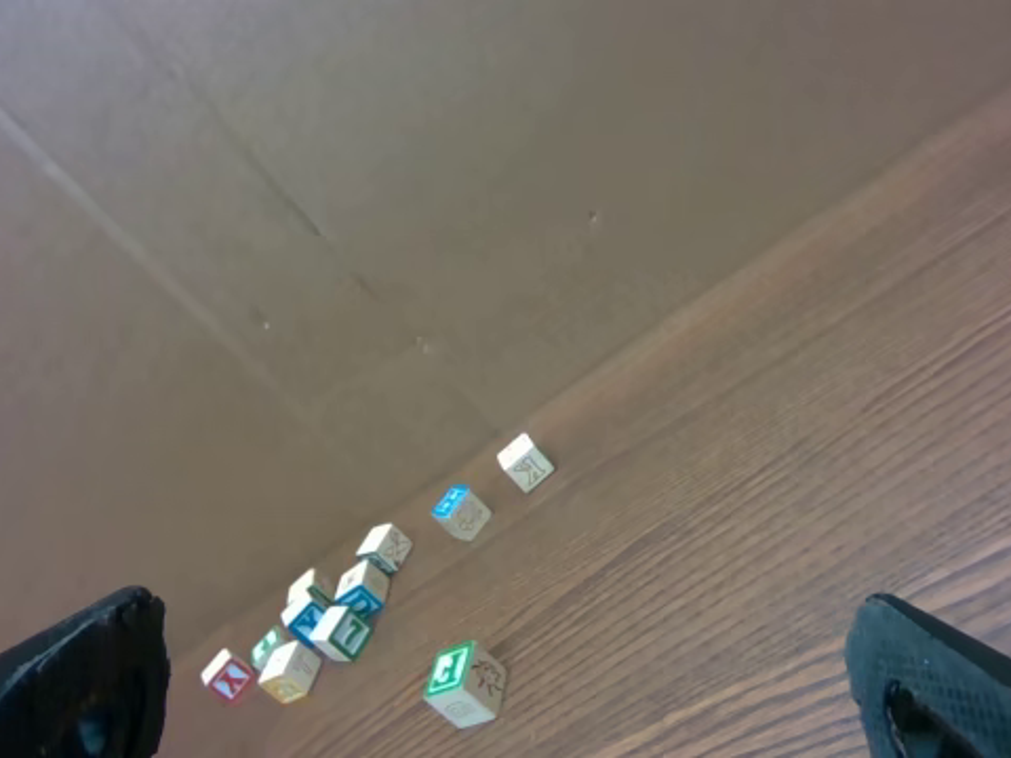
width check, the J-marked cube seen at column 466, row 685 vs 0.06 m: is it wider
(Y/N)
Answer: N.
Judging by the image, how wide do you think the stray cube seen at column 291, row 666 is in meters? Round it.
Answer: 0.04 m.
